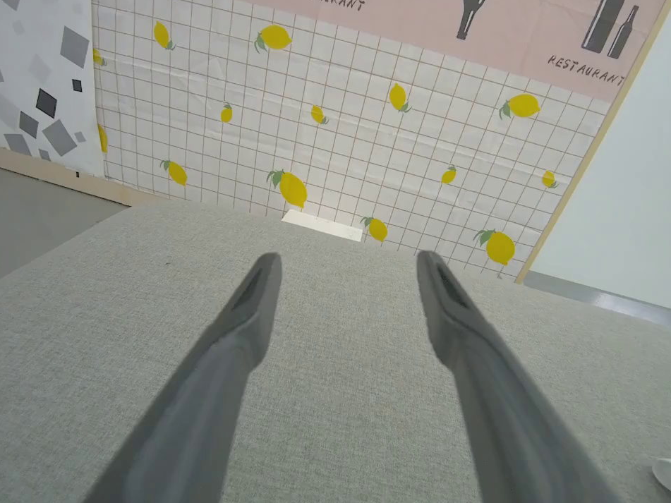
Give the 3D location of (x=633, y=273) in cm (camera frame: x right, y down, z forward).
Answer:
(98.0, 7.3, 111.4)

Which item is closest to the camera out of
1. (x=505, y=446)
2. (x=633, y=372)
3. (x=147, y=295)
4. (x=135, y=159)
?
(x=505, y=446)

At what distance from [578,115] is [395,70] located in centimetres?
43.5

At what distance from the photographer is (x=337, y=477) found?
0.20 metres

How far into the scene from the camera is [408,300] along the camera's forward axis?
363 mm

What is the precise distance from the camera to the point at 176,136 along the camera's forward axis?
94.6 cm

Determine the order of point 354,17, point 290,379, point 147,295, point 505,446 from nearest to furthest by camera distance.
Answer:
1. point 505,446
2. point 290,379
3. point 147,295
4. point 354,17

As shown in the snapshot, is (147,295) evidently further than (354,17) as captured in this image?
No

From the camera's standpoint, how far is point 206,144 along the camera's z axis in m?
0.94

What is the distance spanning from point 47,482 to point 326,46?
2.816ft

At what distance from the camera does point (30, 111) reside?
983mm

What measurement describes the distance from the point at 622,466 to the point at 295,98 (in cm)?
86.3

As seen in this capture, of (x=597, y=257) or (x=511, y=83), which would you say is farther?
(x=597, y=257)

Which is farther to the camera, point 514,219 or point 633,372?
point 514,219

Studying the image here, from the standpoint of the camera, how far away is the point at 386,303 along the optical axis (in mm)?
350

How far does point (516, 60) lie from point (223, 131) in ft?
2.40

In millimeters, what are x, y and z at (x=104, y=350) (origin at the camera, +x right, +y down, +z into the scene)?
(-162, 70, 241)

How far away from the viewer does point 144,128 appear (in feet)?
3.12

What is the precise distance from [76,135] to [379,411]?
1.19m

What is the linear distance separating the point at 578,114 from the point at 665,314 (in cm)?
89.1

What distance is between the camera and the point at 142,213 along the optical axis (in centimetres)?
42.2

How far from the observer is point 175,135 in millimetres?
947

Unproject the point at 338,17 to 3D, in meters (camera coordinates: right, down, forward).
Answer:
(0.006, -0.524, 0.747)
